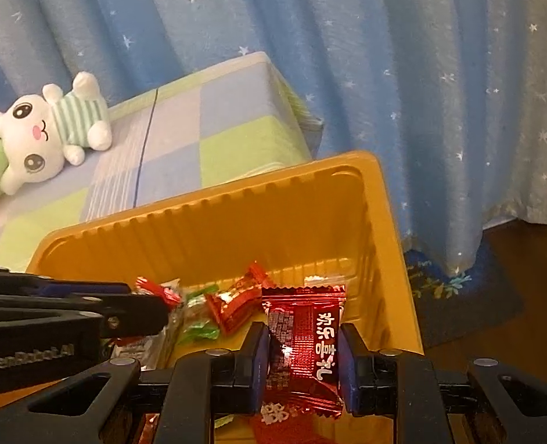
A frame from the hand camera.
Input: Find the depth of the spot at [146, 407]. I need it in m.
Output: Around 0.084 meters.
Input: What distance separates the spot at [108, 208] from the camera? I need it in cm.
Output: I'd say 43.8 centimeters.
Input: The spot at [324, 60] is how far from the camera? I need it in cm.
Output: Around 78.8 centimeters.
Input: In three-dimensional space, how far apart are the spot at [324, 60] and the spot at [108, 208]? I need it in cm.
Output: Best guess: 53.0 centimeters.
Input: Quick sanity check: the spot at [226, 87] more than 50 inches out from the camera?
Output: No
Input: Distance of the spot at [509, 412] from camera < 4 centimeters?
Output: No
